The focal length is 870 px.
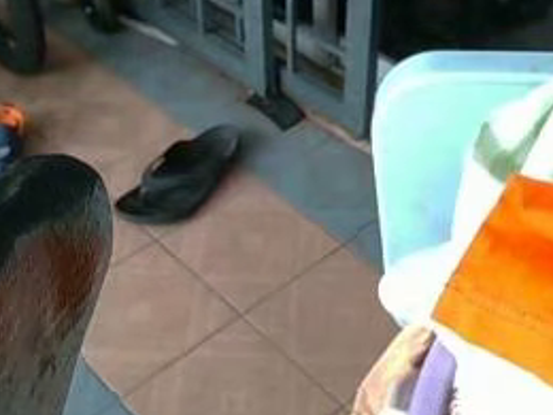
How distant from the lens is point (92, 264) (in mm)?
102

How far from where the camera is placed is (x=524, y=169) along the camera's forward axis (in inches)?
11.76

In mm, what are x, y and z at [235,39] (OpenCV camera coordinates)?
(-66, -273, 1391)

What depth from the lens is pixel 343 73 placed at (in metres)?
1.28

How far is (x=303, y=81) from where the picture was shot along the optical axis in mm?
1320

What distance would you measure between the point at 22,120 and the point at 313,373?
0.60 m

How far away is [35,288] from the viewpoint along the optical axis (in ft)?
0.27

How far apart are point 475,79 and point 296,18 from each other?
917mm

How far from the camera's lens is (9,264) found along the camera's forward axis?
0.250 feet

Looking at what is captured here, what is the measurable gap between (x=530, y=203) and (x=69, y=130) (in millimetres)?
1144

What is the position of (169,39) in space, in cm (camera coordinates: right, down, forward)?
(-18.4, -29.1, 149.3)

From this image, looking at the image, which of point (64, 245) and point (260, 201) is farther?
point (260, 201)

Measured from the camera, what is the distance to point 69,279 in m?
0.09

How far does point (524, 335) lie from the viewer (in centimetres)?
25.5

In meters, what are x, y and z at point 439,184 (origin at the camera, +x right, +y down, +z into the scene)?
(0.085, -0.012, 0.445)

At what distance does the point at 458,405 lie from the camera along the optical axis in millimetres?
294

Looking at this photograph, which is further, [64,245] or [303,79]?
[303,79]

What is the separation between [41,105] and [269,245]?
0.48m

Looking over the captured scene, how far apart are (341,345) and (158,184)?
13.44 inches

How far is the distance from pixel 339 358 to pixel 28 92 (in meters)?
0.71
